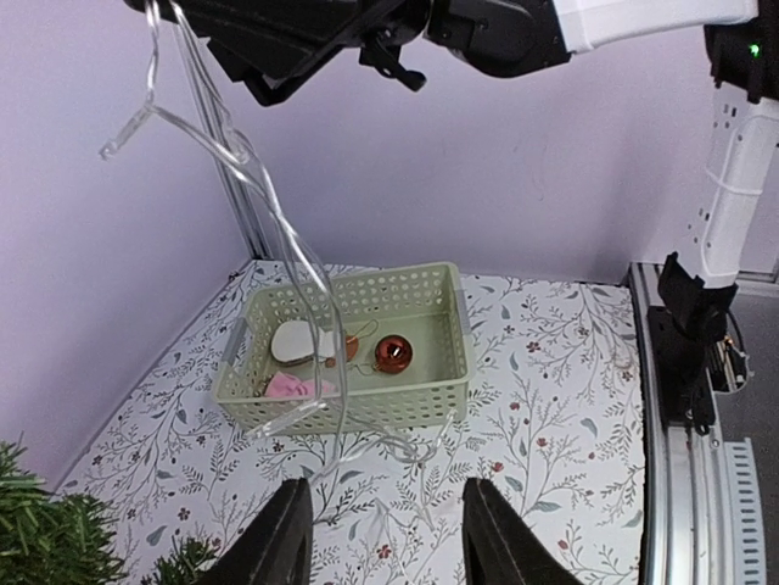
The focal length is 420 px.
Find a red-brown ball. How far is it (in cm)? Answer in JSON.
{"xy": [392, 354], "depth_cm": 50.2}
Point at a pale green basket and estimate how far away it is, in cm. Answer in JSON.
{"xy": [353, 397], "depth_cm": 40.5}
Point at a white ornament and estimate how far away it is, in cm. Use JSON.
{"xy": [296, 343], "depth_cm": 55.9}
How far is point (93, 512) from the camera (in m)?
0.194
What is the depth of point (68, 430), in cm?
47.5
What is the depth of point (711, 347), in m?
0.370
